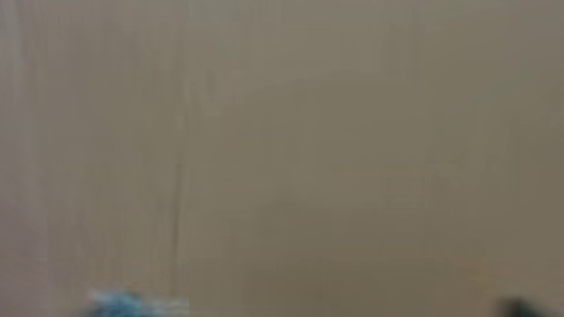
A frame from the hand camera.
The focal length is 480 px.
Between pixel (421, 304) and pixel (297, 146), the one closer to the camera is pixel (297, 146).
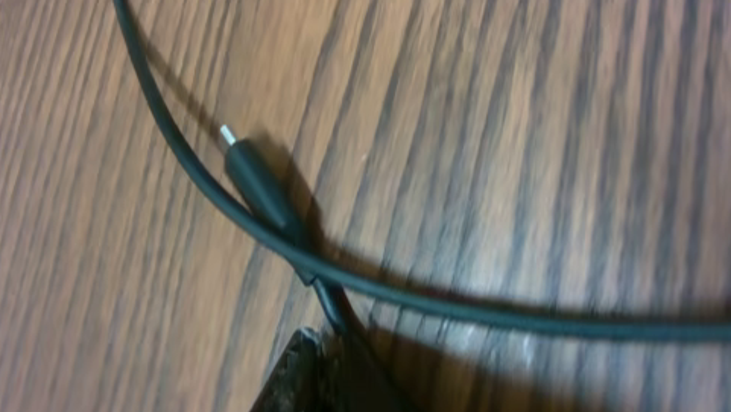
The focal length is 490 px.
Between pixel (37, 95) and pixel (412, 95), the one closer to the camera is pixel (412, 95).
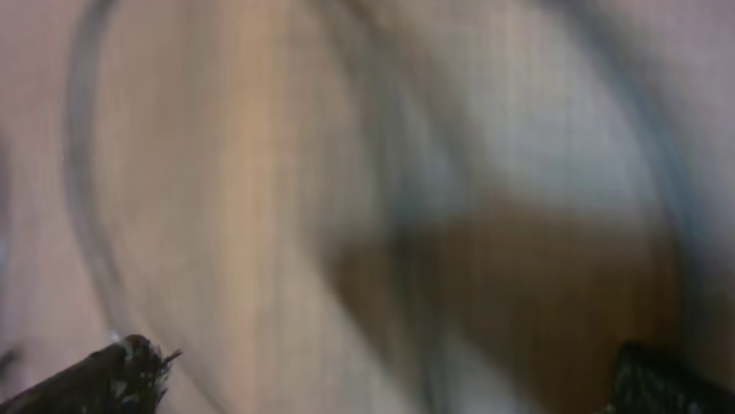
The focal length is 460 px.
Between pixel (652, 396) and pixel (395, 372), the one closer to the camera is pixel (652, 396).
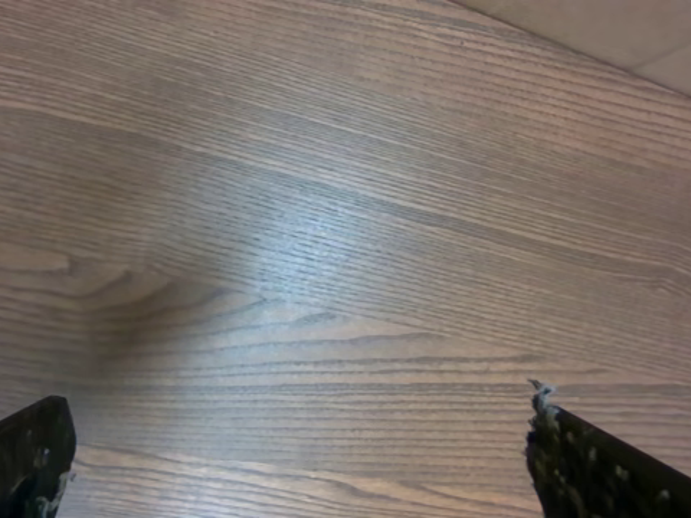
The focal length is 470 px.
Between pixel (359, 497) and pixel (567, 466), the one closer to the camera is pixel (567, 466).
